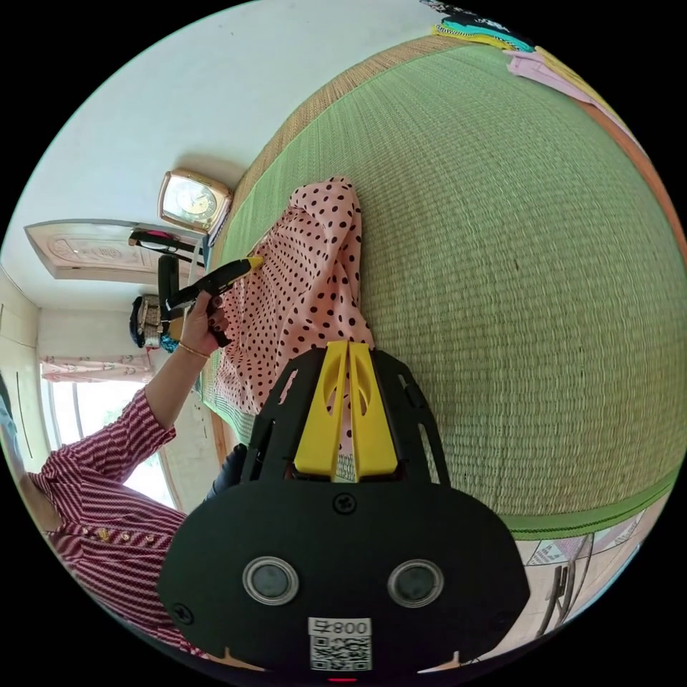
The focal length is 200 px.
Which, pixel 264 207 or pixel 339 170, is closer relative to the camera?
pixel 339 170

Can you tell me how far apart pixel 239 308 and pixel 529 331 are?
0.527 metres

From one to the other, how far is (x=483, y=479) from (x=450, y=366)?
0.093 meters

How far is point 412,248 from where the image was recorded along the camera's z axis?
0.172 meters

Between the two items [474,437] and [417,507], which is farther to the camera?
[474,437]

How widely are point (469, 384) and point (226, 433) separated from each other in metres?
3.593

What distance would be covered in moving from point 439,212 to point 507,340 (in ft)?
0.422

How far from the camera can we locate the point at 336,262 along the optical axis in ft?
0.638

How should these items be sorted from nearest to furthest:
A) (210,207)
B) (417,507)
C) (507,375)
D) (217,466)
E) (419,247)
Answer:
(417,507), (507,375), (419,247), (210,207), (217,466)

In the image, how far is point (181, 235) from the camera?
2.988 ft

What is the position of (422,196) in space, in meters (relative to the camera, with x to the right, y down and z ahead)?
(0.075, -0.154, 0.163)

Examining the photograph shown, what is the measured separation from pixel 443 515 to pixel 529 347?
126mm

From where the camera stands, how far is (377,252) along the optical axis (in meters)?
0.198

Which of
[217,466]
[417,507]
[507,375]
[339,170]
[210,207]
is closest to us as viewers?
[417,507]

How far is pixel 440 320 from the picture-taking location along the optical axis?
0.501 feet

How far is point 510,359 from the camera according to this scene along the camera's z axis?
0.374 feet

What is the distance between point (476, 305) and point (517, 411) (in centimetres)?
8.3

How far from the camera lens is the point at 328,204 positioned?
194mm

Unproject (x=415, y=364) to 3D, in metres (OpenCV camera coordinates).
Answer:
(0.056, 0.013, 0.163)

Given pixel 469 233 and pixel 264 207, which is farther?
pixel 264 207

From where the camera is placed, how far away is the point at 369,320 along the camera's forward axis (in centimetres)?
19.9

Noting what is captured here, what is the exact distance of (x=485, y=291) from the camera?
12.9 centimetres

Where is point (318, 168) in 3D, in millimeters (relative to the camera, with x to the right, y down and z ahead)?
(-56, -339, 291)
